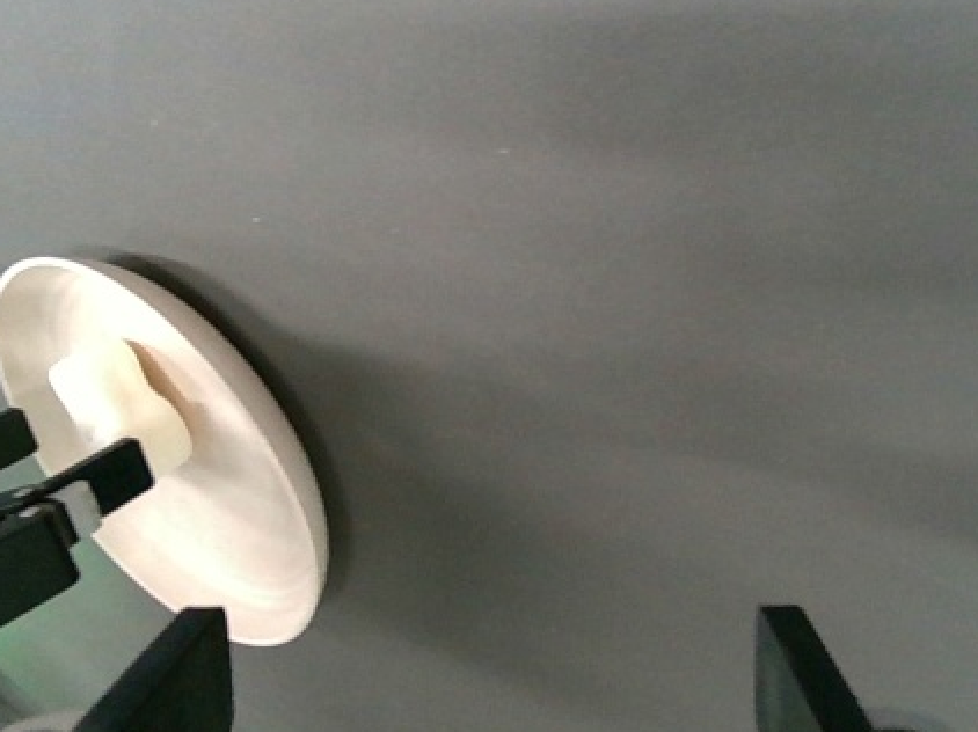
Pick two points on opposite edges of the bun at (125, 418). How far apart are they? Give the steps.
Physical span: about 6.5 cm
Endpoints: (76, 350), (166, 474)
Span in the image = sqrt((166 - 76)^2 + (474 - 350)^2) = 153 px
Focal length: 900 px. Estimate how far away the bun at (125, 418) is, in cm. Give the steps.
Depth = focal length * physical span / span in the image = 900 * 6.5 / 153 = 38.2 cm
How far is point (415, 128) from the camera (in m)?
0.254
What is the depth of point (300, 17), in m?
0.257
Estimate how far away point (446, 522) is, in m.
0.333
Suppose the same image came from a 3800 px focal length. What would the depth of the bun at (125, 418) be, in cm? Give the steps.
Depth = focal length * physical span / span in the image = 3800 * 6.5 / 153 = 161.4 cm
